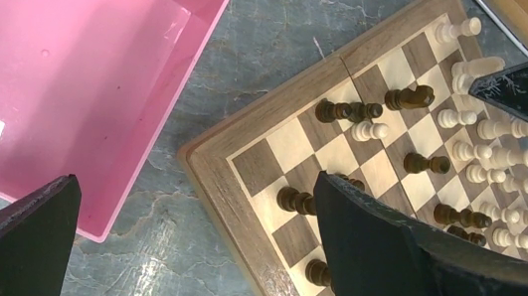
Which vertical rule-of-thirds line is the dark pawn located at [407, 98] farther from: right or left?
left
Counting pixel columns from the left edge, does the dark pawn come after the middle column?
yes
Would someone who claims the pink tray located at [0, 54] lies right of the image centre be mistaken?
yes
